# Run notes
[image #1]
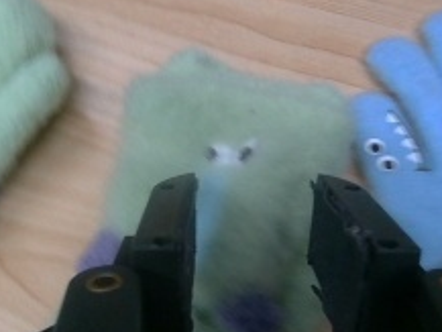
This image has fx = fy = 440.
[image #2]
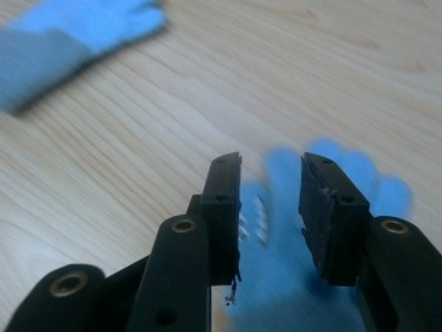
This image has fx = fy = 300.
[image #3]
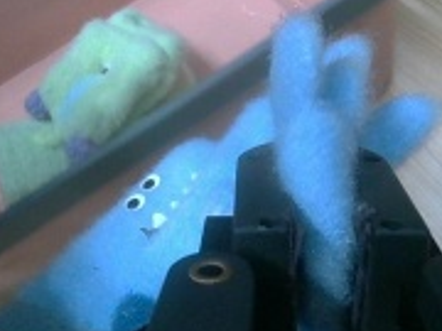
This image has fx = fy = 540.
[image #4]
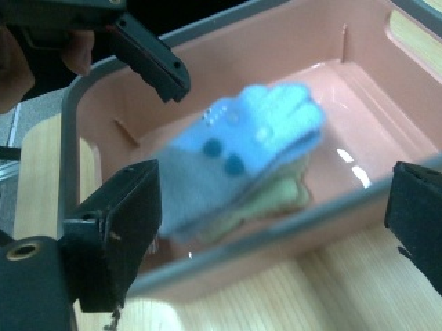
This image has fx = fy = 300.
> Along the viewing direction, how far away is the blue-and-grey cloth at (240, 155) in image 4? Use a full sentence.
The blue-and-grey cloth at (240, 155) in image 4 lies at roughly 18.6 cm from the camera.
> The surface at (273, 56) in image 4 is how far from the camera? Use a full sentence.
The depth of the surface at (273, 56) in image 4 is 28.6 cm.
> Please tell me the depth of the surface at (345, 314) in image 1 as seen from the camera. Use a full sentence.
The depth at the surface at (345, 314) in image 1 is 7.8 cm.
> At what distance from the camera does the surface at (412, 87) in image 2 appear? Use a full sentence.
The range from the camera to the surface at (412, 87) in image 2 is 17.8 cm.
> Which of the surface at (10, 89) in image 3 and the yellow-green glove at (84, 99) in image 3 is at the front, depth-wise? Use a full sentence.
Of the surface at (10, 89) in image 3 and the yellow-green glove at (84, 99) in image 3, the one in front from the camera's view is the yellow-green glove at (84, 99) in image 3.
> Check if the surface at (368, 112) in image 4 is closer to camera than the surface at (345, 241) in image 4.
no
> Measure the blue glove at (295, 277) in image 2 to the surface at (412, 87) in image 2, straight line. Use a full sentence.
Taking depth into account, the blue glove at (295, 277) in image 2 and the surface at (412, 87) in image 2 are 13.9 cm apart.
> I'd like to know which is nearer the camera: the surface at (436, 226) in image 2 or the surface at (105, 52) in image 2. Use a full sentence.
Comparing the surface at (436, 226) in image 2 and the surface at (105, 52) in image 2, the smaller distance from the camera belongs to the surface at (436, 226) in image 2.
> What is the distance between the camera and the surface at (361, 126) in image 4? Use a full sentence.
Along the camera's viewing axis, the surface at (361, 126) in image 4 is 25.6 cm out.
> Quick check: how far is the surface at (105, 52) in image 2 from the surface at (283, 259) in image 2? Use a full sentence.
Going straight from the surface at (105, 52) in image 2 to the surface at (283, 259) in image 2 covers 16.7 cm.
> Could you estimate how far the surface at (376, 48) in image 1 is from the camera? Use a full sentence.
The surface at (376, 48) in image 1 sits 16.2 cm from the camera.
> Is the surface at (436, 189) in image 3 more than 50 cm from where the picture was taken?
no
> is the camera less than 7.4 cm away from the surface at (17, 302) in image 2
no
